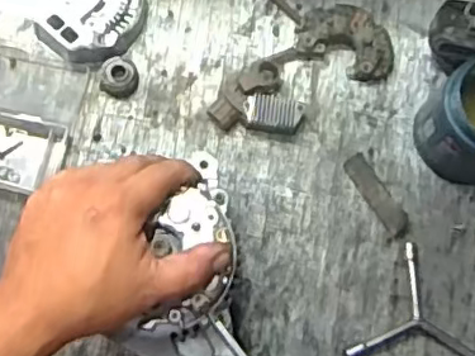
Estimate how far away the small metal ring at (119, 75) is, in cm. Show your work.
Endpoints: (119, 56), (119, 99)
Physical size ≈ 4.3 cm
Size in the image = 99 - 56 = 43 px
Focal length ≈ 710 px
Depth = focal length × physical size / size in the image = 710 × 4.3 / 43 = 71.0 cm
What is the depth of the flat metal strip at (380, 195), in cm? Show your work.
Endpoints: (348, 158), (405, 234)
Physical size ≈ 8.9 cm
Size in the image = √((405 - 348)² + (234 - 158)²) = 95 px
Depth = focal length × physical size / size in the image = 710 × 8.9 / 95 = 66.5 cm
